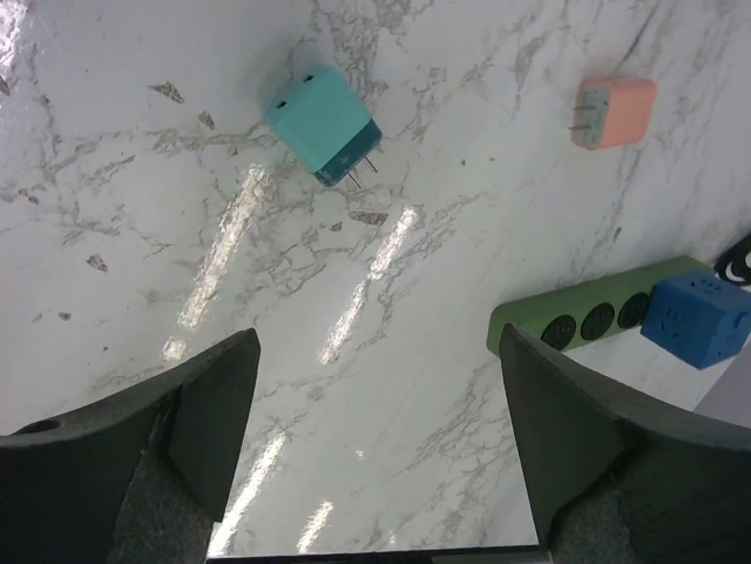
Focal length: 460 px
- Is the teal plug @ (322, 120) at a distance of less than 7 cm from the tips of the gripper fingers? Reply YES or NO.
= NO
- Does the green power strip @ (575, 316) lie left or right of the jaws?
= right
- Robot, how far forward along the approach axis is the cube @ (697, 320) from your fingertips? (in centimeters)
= 13.4
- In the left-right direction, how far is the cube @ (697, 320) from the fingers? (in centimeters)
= 26.1 right
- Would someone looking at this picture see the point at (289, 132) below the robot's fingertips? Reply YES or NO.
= NO
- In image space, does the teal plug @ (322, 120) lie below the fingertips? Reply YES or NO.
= NO
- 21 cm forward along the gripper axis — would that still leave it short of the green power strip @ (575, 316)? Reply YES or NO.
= NO
